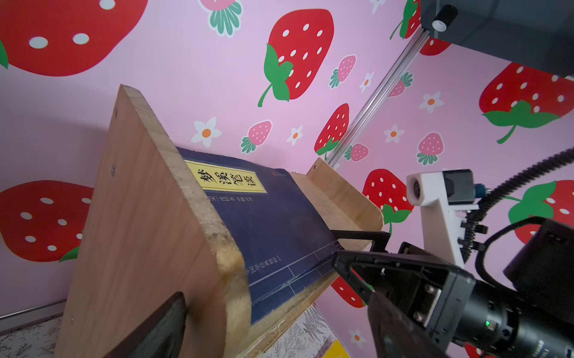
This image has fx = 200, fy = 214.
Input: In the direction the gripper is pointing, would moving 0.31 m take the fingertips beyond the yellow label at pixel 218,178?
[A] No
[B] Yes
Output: B
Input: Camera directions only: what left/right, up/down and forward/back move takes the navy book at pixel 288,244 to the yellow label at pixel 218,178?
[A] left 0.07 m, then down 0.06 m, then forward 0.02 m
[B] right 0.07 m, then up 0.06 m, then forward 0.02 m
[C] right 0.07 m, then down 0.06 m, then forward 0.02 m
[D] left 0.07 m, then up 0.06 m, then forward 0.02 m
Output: D
